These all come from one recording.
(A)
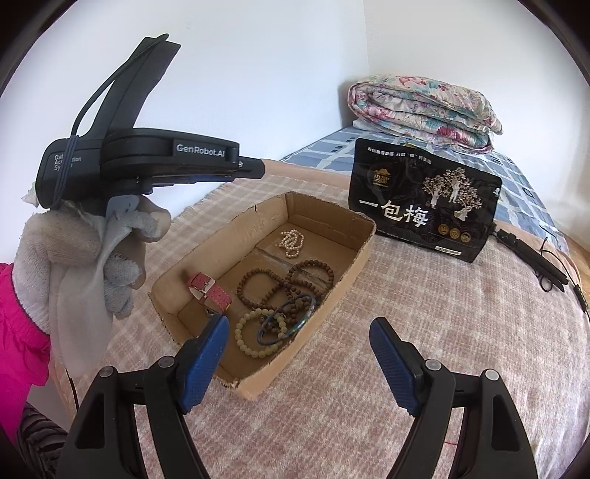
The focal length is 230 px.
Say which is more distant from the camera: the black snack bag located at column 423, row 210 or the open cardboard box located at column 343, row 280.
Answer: the black snack bag
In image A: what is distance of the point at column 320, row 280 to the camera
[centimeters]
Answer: 29.2cm
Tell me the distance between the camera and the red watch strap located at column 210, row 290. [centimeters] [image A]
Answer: 22.9cm
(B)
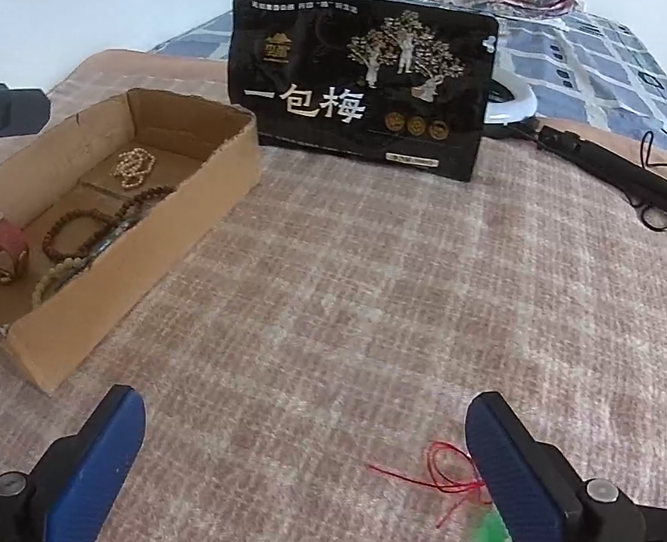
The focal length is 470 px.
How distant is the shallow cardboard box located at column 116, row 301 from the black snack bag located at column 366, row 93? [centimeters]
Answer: 26.8cm
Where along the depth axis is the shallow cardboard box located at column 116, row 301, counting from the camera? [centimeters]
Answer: 26.7cm
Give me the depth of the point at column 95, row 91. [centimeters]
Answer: 53.6cm
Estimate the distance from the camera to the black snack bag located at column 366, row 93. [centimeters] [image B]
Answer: 38.7cm
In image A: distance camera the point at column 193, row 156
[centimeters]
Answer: 10.3cm
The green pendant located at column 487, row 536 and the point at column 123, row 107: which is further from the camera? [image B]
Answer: the point at column 123, row 107
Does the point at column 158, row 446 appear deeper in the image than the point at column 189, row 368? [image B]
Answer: no
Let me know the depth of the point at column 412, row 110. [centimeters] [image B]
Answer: 37.9cm
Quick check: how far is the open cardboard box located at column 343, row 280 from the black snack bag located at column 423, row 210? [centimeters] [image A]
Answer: 18.4cm
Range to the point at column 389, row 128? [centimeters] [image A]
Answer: 86.8cm
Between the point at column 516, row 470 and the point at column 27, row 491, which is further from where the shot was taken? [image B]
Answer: the point at column 516, row 470
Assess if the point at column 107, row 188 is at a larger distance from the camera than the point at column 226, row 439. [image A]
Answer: no
